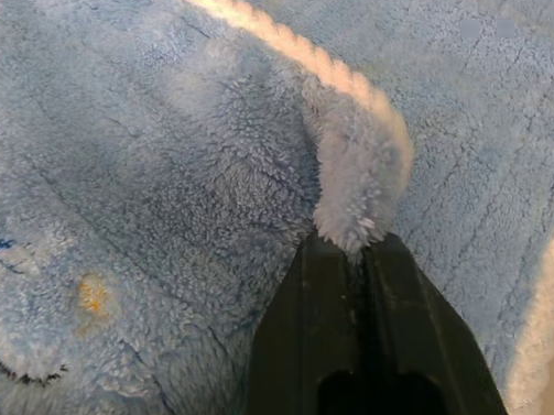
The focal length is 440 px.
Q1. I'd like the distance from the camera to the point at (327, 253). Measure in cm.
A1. Roughly 8.3 centimetres.

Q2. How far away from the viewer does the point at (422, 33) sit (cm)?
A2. Roughly 12.6 centimetres.

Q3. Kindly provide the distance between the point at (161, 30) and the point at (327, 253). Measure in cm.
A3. Roughly 7.6 centimetres.

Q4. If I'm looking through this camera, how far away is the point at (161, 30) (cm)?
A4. Roughly 11.5 centimetres.

